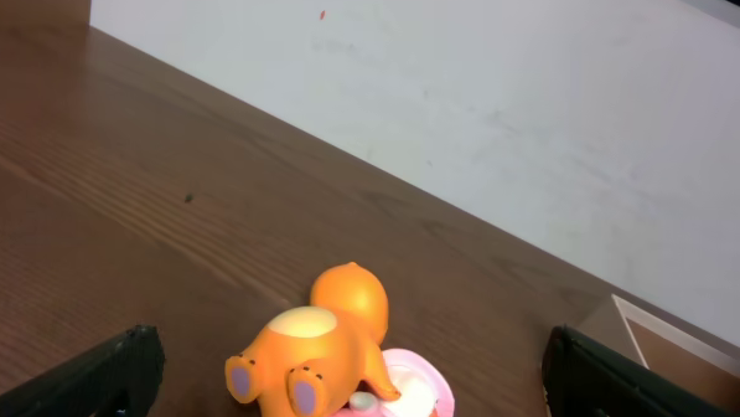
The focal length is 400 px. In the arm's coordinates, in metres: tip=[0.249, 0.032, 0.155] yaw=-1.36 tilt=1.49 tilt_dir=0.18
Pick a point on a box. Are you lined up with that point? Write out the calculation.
Box: pixel (666, 335)
Going straight down, the gripper lands: below the picture
Offset right in the picture ≈ 0.308 m
Offset up in the picture ≈ 0.158 m
Picture right, in the arm's axes = (cos(yaw), sin(yaw)) = (cos(-1.36), sin(-1.36)) = (0.209, -0.978)
Picture up, in the arm's axes = (-sin(yaw), cos(yaw)) = (0.978, 0.209)
Move = offset right · picture right + offset up · picture up = 0.308 · (0.209, -0.978) + 0.158 · (0.978, 0.209) = (0.219, -0.268) m
New position = tip + move = (0.249, 0.032) + (0.219, -0.268) = (0.468, -0.236) m
Length of the move = √(0.219² + (-0.268)²) = 0.346 m
Lined up (within 0.02 m)? 0.346 ≥ 0.02, so no
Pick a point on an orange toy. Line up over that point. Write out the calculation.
Orange toy: pixel (320, 346)
Going straight down, the gripper lands: below the picture
Offset right in the picture ≈ 0.027 m
Offset up in the picture ≈ 0.081 m
Picture right, in the arm's axes = (cos(yaw), sin(yaw)) = (cos(-1.36), sin(-1.36)) = (0.209, -0.978)
Picture up, in the arm's axes = (-sin(yaw), cos(yaw)) = (0.978, 0.209)
Move = offset right · picture right + offset up · picture up = 0.027 · (0.209, -0.978) + 0.081 · (0.978, 0.209) = (0.085, -0.009) m
New position = tip + move = (0.249, 0.032) + (0.085, -0.009) = (0.334, 0.023) m
Length of the move = √(0.085² + (-0.009)²) = 0.085 m
Lined up to begin with (within 0.02 m)? 0.085 ≥ 0.02, so no
